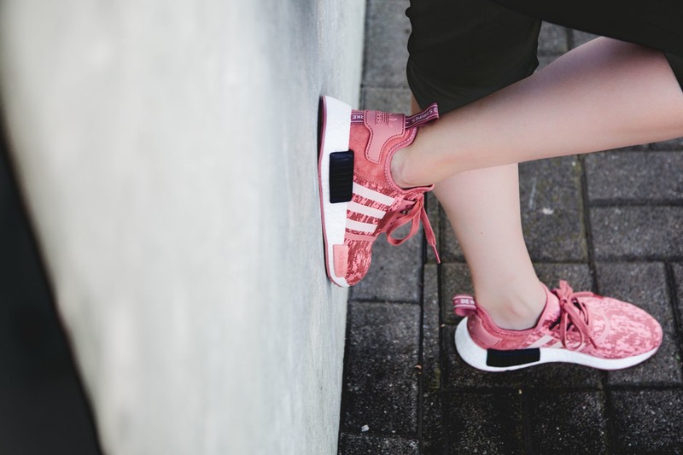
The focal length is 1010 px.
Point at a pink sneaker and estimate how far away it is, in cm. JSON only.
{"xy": [559, 334], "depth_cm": 126.5}
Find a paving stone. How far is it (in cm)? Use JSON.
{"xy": [511, 378], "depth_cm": 129.2}
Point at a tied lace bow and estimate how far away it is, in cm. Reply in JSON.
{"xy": [573, 315], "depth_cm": 126.0}
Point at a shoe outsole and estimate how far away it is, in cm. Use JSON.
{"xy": [532, 357], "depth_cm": 128.5}
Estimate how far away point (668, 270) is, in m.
1.38
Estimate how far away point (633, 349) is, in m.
1.28
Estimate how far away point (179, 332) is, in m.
0.71
